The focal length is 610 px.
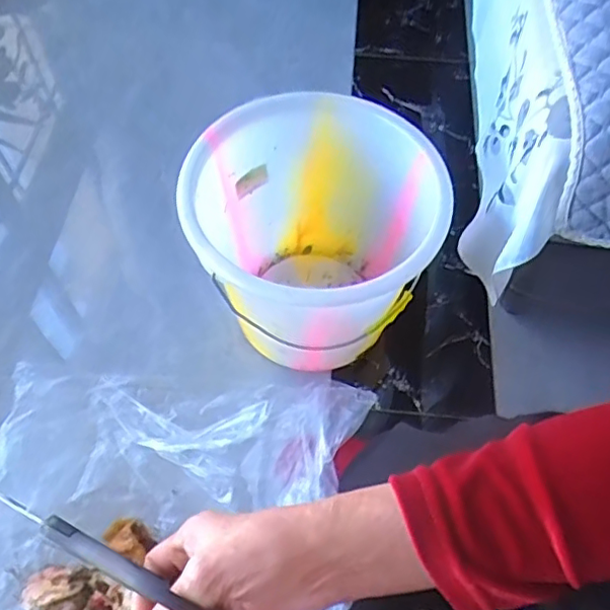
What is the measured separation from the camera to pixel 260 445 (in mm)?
797

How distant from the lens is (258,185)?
0.881m

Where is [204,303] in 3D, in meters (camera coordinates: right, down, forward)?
(-0.154, -0.002, 0.939)

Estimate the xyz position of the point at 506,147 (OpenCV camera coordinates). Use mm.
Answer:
(257, -202, 786)

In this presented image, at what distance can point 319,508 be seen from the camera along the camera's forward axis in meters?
0.332

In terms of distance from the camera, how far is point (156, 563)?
371mm

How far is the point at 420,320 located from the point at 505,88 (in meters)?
0.539

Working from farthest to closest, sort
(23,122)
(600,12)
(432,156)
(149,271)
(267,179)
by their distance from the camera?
(23,122) > (149,271) > (267,179) > (432,156) > (600,12)

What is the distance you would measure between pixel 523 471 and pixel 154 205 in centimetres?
87.8

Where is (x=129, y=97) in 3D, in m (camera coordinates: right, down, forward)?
(-0.367, -0.432, 1.282)

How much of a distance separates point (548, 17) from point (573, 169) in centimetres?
19.2

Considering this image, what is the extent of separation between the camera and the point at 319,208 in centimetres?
94.4

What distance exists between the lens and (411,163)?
0.813 m

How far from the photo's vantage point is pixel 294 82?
3.938 ft

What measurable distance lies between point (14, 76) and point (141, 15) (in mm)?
547

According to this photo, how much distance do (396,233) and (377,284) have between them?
28.5cm

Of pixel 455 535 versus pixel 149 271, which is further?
pixel 149 271

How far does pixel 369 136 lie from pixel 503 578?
1.992ft

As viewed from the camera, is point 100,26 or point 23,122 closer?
point 100,26

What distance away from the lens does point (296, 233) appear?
0.983 m

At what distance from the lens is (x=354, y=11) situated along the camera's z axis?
1.306 metres

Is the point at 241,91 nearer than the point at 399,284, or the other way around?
the point at 399,284

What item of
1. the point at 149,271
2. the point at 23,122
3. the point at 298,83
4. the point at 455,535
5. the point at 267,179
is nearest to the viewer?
the point at 455,535
